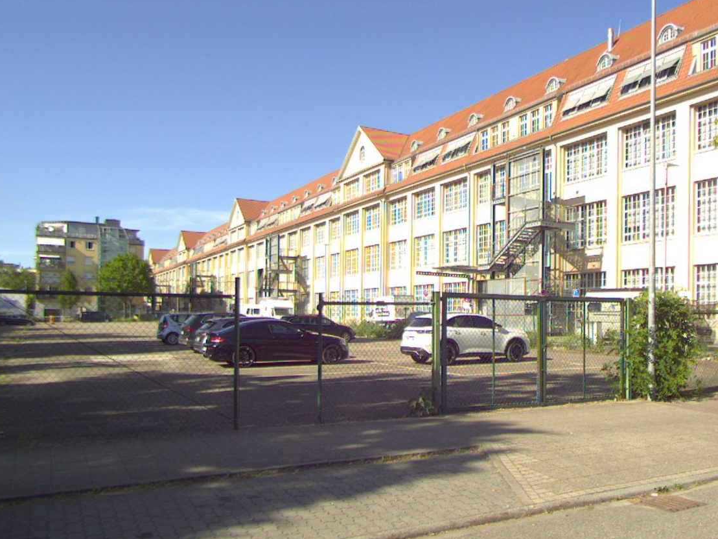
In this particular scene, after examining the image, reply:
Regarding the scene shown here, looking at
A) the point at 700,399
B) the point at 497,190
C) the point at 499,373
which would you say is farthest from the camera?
the point at 497,190

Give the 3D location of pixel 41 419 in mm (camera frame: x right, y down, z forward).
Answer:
(-4718, 2164, 9858)

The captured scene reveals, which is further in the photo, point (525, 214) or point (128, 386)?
point (525, 214)

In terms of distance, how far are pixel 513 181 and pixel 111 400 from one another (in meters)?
41.9

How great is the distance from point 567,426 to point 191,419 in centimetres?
552

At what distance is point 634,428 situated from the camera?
8065 mm

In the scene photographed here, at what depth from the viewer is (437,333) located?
371 inches

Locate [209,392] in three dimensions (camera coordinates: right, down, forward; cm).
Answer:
(-297, 238, 1300)

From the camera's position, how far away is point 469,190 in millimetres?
62461

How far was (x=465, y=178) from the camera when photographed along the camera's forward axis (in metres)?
63.2

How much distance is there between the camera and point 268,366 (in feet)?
62.1

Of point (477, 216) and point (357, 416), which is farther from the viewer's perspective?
point (477, 216)

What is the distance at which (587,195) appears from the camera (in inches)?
1918

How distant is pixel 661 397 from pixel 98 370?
575 inches

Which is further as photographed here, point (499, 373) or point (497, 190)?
point (497, 190)

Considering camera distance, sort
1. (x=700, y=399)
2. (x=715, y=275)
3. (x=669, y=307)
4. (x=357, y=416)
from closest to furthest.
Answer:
(x=357, y=416) → (x=700, y=399) → (x=669, y=307) → (x=715, y=275)

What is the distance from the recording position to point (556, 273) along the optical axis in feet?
168

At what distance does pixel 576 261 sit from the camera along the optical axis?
162ft

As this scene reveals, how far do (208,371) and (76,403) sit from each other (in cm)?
595

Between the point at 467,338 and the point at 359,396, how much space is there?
9.22 meters

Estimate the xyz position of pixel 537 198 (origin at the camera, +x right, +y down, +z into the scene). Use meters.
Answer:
(12.62, -4.85, 44.38)

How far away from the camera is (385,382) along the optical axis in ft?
46.1

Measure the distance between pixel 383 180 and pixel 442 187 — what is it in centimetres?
1234
